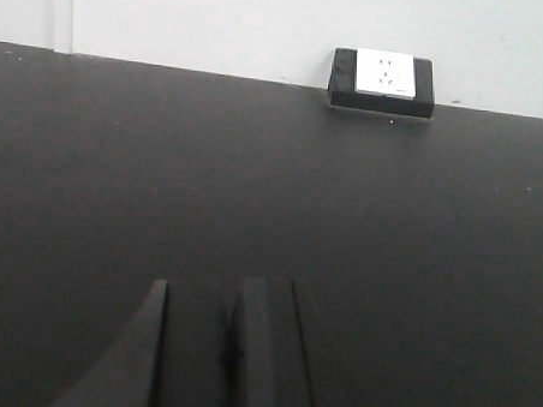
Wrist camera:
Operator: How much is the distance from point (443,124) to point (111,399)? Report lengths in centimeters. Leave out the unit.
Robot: 84.2
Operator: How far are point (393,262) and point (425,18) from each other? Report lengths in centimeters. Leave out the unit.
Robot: 53.6
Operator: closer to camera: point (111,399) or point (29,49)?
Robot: point (111,399)
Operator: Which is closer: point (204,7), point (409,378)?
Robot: point (409,378)
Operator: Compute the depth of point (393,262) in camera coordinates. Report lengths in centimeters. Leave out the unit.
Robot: 49.7
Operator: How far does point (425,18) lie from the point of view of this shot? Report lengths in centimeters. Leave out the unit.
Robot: 90.2
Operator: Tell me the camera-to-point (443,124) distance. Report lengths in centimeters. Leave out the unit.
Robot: 86.6
